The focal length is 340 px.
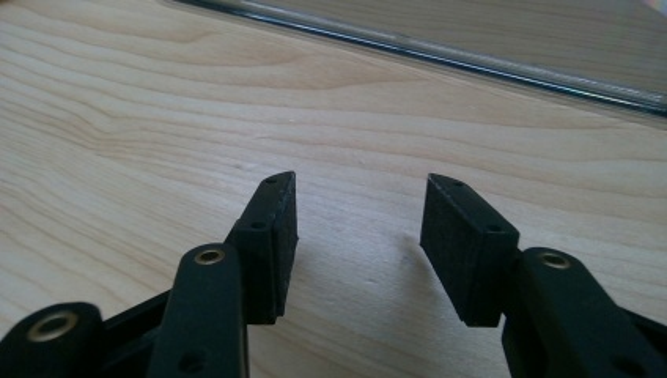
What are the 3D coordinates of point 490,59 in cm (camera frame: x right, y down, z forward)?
(7.5, -6.1, 16.1)

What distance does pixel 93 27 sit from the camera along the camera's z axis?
17.8 cm

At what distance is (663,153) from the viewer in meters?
0.132

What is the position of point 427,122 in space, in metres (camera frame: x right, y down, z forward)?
(0.039, -0.028, 0.142)

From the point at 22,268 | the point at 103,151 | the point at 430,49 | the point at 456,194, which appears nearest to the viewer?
the point at 456,194

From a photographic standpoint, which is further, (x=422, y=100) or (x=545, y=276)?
(x=422, y=100)

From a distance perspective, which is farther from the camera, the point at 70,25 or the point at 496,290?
the point at 70,25

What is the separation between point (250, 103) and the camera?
148 mm

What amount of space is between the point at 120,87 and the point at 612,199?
0.207 m

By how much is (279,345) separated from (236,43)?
0.462 feet

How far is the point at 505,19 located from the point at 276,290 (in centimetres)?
17.9

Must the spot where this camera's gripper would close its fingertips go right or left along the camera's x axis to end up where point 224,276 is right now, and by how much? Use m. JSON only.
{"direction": "left", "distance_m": 0.028}

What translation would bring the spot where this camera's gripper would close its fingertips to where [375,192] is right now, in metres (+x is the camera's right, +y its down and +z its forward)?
(0.007, -0.005, 0.013)

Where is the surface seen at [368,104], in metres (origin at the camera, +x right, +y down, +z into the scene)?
(0.015, -0.036, 0.147)

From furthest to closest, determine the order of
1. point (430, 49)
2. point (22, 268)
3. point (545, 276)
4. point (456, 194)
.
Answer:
1. point (430, 49)
2. point (22, 268)
3. point (456, 194)
4. point (545, 276)

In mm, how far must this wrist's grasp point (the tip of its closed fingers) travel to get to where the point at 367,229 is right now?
10

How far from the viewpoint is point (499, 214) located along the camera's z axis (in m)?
0.075

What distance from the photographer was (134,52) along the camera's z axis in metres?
0.167

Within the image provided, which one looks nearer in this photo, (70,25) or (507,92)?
(507,92)

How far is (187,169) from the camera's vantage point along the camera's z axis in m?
0.131

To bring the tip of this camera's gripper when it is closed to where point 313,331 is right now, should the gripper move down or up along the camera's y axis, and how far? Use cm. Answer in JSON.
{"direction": "down", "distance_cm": 3.6}

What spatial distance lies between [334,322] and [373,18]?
5.88 inches

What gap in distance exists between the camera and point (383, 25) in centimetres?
17.3

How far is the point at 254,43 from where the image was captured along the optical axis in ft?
0.555

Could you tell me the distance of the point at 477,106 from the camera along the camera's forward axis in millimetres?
146

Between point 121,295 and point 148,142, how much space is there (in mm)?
61
